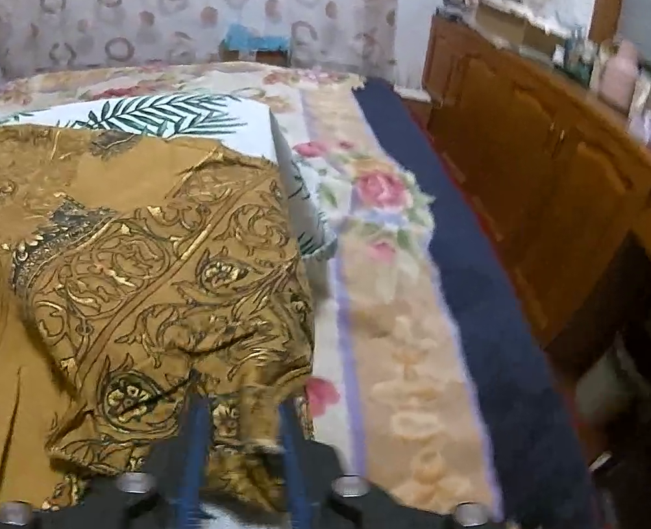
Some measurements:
From where this photo was taken, how far away is the spot at pixel 581,246?
97.7cm

Camera distance of the spot at pixel 21,69?
156.4cm

How much is the distance from the spot at pixel 546,144 to the spot at pixel 581,246?
34.1cm

Where along the depth axis is the spot at pixel 170,514, counting from the camera?
6.2cm

Which is nearer in depth, the spot at pixel 546,144 or the spot at pixel 258,123?
the spot at pixel 258,123

Please report the distance between the lens and the spot at pixel 393,522.
6.4cm

Determine whether the spot at pixel 285,203 is located at a distance greater than 10cm from the camera. Yes or no?
yes

